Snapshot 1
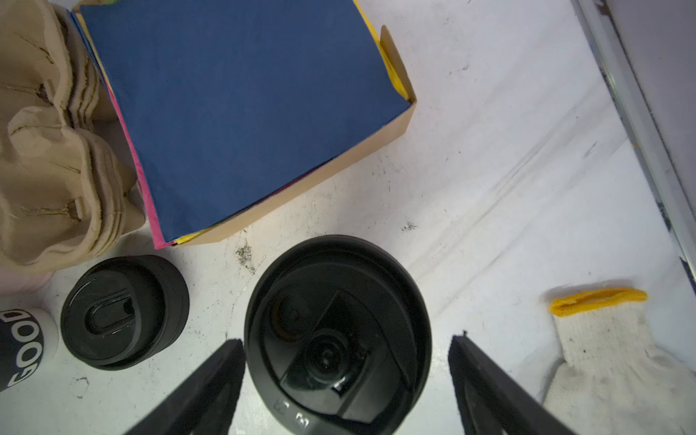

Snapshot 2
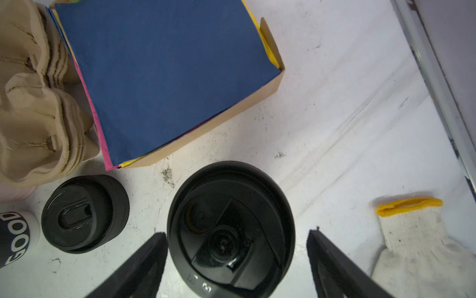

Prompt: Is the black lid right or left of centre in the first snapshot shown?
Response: left

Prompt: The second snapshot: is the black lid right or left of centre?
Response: left

